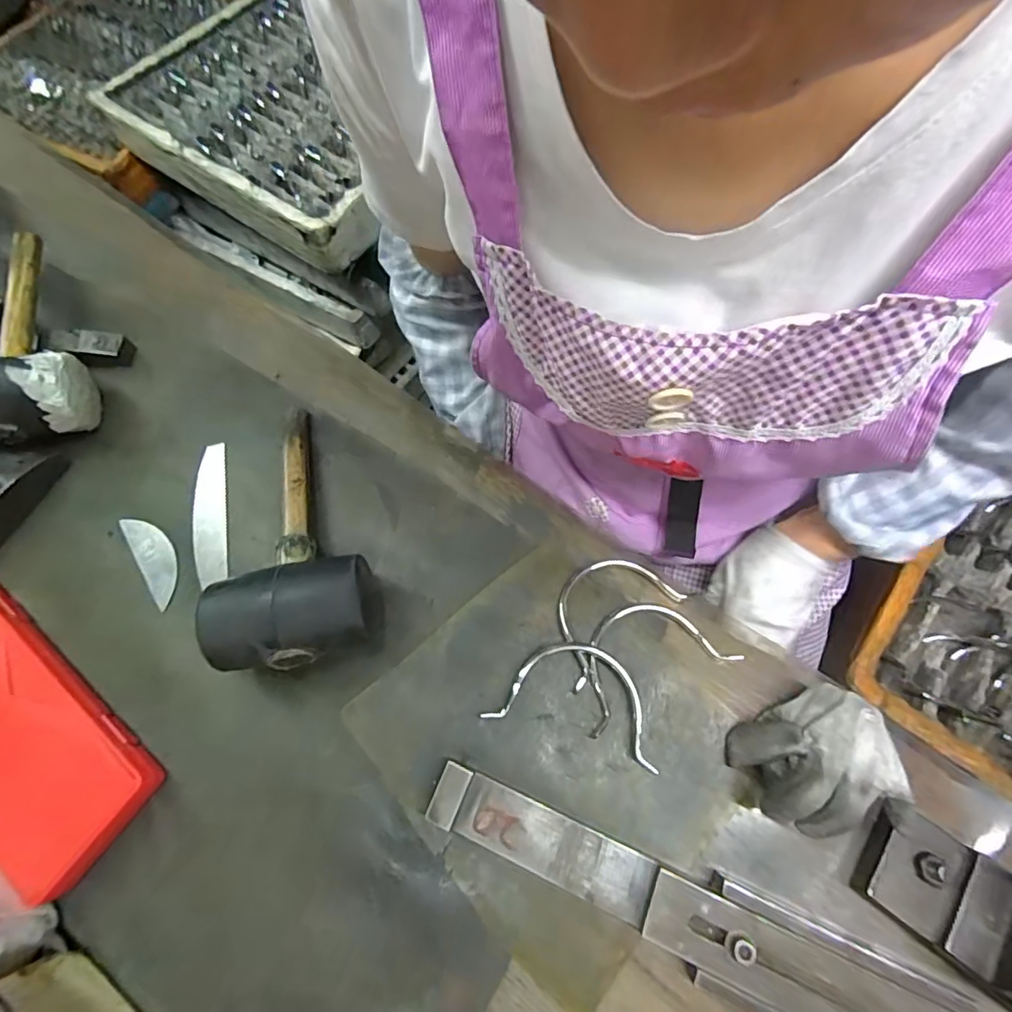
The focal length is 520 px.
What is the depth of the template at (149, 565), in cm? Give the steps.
Opposite edges: (122, 519), (165, 611)
Real size ≈ 8.8 cm
Apparent size = √((165 - 122)² + (611 - 519)²) = 102 px
Depth = focal length × real size / apparent size = 520 × 8.8 / 102 = 44.9 cm
